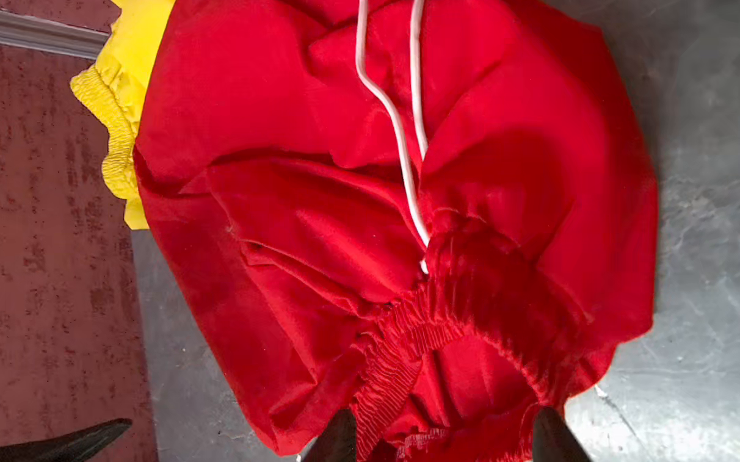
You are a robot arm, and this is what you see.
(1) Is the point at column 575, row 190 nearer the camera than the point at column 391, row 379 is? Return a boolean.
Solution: True
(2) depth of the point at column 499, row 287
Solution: 16.0 cm
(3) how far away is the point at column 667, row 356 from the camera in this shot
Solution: 18.7 cm
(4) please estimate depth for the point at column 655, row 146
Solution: 18.0 cm
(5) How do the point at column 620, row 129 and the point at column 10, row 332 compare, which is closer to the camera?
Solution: The point at column 620, row 129
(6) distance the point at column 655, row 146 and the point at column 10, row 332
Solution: 85.0 cm
